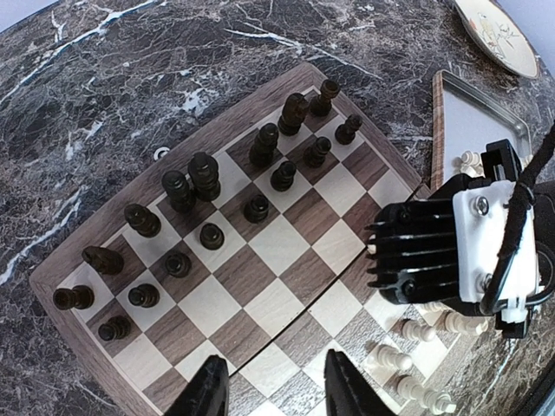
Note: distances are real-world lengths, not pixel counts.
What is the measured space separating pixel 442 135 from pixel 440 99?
0.164ft

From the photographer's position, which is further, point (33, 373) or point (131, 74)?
point (131, 74)

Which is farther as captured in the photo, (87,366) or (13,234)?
(13,234)

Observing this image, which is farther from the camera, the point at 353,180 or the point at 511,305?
the point at 353,180

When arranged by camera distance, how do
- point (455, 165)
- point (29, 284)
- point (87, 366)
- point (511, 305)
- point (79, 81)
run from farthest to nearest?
1. point (455, 165)
2. point (79, 81)
3. point (29, 284)
4. point (87, 366)
5. point (511, 305)

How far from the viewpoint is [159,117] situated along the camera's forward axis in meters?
0.23

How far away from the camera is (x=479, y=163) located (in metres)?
0.26

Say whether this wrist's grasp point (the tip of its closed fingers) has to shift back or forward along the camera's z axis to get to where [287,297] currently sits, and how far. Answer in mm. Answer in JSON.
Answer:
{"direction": "forward", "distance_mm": 97}

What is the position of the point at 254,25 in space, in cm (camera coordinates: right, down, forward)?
(-1.6, -19.1, 27.0)

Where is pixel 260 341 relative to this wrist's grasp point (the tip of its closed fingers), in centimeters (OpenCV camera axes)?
(-0.9, 3.2, 8.8)

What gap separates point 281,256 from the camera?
0.640 ft

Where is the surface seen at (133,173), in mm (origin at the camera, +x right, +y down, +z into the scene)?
(-107, -28, 218)

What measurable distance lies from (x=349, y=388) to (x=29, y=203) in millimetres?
266

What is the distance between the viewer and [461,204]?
8.3cm

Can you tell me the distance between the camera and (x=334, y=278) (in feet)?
0.65

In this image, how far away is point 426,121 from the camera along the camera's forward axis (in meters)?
0.28

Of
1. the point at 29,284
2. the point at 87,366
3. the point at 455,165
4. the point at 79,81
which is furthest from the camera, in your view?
the point at 455,165

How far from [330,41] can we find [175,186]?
0.24 metres

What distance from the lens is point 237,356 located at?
17.6 centimetres

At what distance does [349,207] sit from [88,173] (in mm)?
208

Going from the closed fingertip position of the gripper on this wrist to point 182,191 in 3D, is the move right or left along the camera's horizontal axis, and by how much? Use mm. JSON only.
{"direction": "left", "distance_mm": 50}

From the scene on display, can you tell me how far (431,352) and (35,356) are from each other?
32.2 cm

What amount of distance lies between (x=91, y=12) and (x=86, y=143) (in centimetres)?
18.0

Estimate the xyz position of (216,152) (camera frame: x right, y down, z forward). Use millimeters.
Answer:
(-38, -39, 206)

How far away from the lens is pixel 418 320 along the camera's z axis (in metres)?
0.20

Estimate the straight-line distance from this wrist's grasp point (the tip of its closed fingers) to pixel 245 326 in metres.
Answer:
0.09

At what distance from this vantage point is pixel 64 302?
0.14 metres
